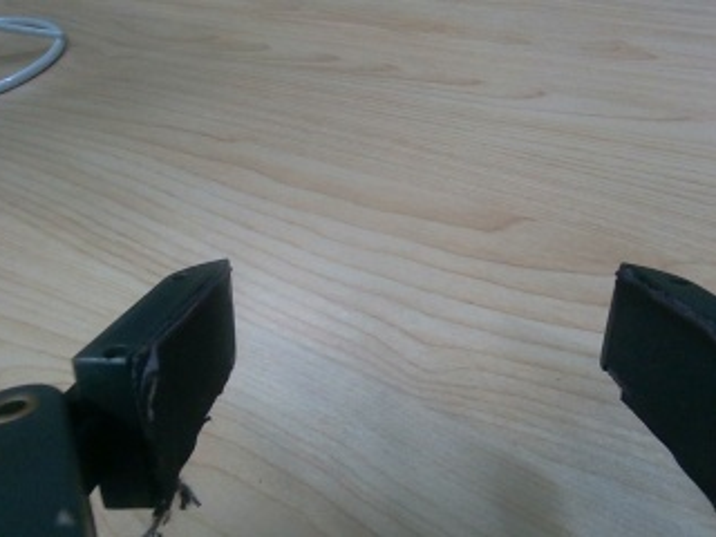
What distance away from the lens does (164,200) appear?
19.9 cm

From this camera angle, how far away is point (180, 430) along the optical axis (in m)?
0.07

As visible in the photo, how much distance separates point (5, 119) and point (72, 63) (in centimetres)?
6.6

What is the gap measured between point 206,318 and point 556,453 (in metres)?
0.09

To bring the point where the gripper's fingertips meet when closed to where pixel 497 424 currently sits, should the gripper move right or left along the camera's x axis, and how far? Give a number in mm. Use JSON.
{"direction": "right", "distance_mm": 24}

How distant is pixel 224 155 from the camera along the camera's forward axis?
0.719ft

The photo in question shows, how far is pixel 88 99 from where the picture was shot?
0.871ft

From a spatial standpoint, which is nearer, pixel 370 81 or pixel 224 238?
pixel 224 238

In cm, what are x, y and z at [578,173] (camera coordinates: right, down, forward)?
(8.9, -3.8, 19.3)

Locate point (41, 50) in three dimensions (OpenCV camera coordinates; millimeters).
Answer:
(-204, -141, 317)

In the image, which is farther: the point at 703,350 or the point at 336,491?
the point at 336,491

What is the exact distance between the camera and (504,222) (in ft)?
0.58

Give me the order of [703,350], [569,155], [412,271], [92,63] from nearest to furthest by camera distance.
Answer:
[703,350] → [412,271] → [569,155] → [92,63]

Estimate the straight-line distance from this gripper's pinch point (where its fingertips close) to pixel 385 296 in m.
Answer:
0.04

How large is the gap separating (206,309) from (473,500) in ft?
0.25

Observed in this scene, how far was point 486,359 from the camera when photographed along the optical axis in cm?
13.7

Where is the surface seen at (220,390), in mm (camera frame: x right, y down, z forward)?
(-25, 22, 90)

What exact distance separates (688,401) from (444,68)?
9.09 inches

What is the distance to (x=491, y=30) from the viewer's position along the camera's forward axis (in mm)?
296

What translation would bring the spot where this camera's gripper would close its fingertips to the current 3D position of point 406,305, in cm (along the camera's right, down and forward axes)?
(0.3, 0.5, 4.1)

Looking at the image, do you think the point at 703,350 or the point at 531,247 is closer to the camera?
the point at 703,350

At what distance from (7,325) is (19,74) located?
198mm

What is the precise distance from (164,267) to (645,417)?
15.0cm

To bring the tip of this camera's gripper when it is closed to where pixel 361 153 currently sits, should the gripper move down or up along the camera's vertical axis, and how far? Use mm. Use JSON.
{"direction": "up", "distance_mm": 57}

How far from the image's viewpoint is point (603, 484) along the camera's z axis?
11.2 cm

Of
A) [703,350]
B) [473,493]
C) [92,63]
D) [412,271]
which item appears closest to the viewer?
[703,350]

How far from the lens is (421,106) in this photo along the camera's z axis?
0.24 metres
